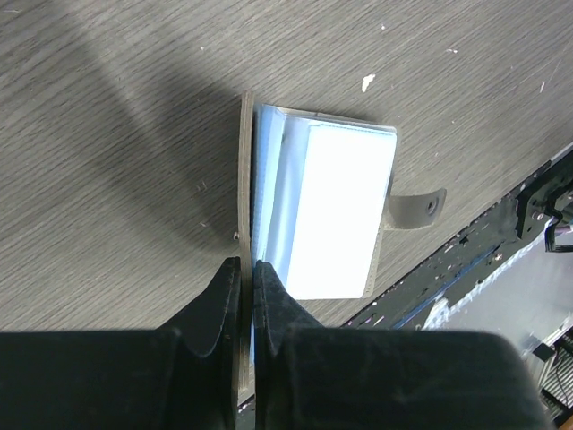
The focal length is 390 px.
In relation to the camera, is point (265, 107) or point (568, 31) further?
point (568, 31)

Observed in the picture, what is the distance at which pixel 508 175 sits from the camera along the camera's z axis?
0.36 m

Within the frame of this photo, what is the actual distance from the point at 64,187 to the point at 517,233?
43.3 centimetres

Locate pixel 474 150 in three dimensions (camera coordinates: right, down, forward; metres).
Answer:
(0.142, -0.049, 0.307)

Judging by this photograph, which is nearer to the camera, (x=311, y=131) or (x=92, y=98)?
(x=92, y=98)

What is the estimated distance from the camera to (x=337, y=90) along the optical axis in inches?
8.08

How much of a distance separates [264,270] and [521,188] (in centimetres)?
35.3

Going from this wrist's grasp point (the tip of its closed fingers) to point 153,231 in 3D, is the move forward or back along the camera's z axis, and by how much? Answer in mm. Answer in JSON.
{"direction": "forward", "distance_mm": 37}

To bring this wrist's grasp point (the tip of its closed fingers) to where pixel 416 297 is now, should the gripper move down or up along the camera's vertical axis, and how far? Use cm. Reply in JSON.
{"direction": "down", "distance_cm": 6.1}

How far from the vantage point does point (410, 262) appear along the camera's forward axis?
0.34 m

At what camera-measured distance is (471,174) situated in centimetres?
32.3

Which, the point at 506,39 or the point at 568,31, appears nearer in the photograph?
the point at 506,39

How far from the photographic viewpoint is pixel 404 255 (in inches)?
12.98

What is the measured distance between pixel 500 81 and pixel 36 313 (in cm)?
32.0

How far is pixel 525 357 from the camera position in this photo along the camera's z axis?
0.76 metres

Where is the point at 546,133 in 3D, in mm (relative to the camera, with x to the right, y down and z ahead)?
(228, -71, 360)

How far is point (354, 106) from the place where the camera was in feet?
0.71

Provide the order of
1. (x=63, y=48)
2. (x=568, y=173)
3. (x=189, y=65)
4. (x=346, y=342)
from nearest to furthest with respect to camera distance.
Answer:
(x=346, y=342), (x=63, y=48), (x=189, y=65), (x=568, y=173)

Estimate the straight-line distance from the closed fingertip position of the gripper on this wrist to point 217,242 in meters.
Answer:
0.07

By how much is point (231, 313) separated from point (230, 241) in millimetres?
128

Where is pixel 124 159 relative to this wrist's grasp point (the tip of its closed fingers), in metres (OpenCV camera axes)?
(-0.053, -0.042, 0.011)

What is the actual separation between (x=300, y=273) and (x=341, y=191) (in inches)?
1.94

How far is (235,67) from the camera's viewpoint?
0.17 m

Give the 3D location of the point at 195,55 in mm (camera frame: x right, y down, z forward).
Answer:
(-37, -65, 155)

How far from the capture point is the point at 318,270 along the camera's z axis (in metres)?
0.22

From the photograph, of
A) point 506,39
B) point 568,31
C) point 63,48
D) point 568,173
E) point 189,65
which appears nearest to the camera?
point 63,48

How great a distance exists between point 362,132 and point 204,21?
91 millimetres
